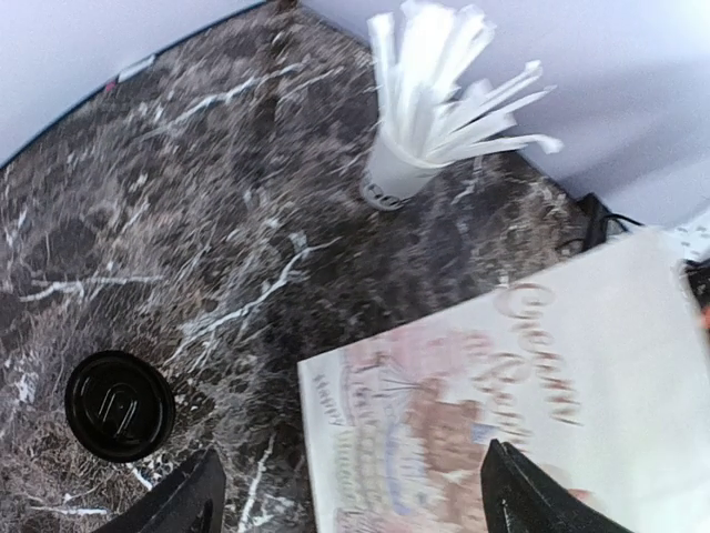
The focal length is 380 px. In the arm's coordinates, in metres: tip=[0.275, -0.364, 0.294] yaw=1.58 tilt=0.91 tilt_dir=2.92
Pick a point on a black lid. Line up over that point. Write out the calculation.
Black lid: pixel (119, 404)
Where the gripper would land: (272, 450)
Error right in the image ≈ -0.134 m
Error up in the image ≈ 0.025 m
Image right, in the arm's axes = (cos(yaw), sin(yaw)) = (cos(1.58), sin(1.58)) = (-0.009, 1.000)
Image up, in the arm's axes = (-sin(yaw), cos(yaw)) = (-1.000, -0.009)
Move = error right * image right + error up * image up = -0.134 * (-0.009, 1.000) + 0.025 * (-1.000, -0.009) = (-0.024, -0.134) m
Goal = tip + move = (0.275, -0.364) + (-0.024, -0.134) = (0.251, -0.498) m
Distance to move = sqrt((-0.024)^2 + (-0.134)^2) = 0.136 m
Lined up before the move (within 0.02 m)? 0.136 >= 0.02, so no
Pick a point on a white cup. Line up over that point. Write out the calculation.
White cup: pixel (395, 174)
Where the gripper would land: (272, 450)
Error right in the image ≈ 0.103 m
Error up in the image ≈ 0.268 m
Image right, in the arm's axes = (cos(yaw), sin(yaw)) = (cos(1.58), sin(1.58)) = (-0.009, 1.000)
Image up, in the arm's axes = (-sin(yaw), cos(yaw)) = (-1.000, -0.009)
Move = error right * image right + error up * image up = 0.103 * (-0.009, 1.000) + 0.268 * (-1.000, -0.009) = (-0.269, 0.101) m
Goal = tip + move = (0.275, -0.364) + (-0.269, 0.101) = (0.006, -0.263) m
Distance to move = sqrt((-0.269)^2 + 0.101^2) = 0.287 m
Lined up before the move (within 0.02 m)? 0.287 >= 0.02, so no
